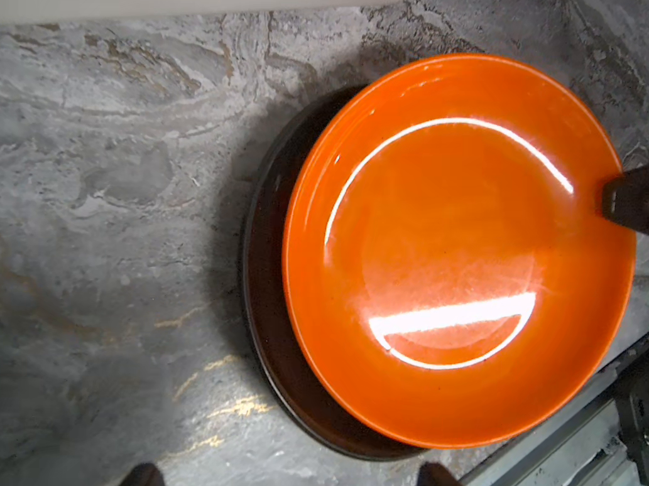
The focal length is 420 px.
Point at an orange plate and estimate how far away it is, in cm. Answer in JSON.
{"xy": [458, 262], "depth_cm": 19.3}
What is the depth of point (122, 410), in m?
0.147
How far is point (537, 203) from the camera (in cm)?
19.6
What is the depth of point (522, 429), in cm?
17.5
